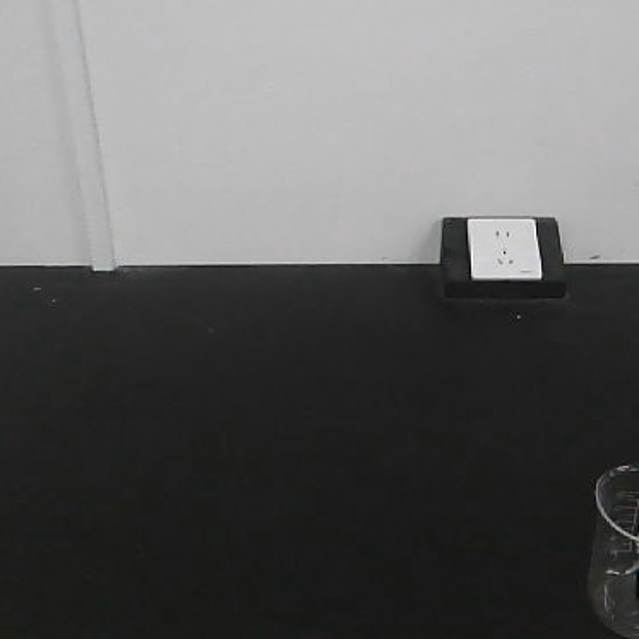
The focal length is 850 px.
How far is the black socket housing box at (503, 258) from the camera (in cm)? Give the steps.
True size ≈ 10.8 cm
Edge pixels: (503, 216), (503, 300)
Size in pixels = 300 - 216 = 84 px
Distance = focal length · true size / size in pixels = 850 · 10.8 / 84 = 109.3 cm
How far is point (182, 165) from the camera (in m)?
1.039
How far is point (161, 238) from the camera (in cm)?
108.3
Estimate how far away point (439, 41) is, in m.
0.988
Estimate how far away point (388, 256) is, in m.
1.101
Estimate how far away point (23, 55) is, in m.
0.995
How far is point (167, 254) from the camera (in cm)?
109.3
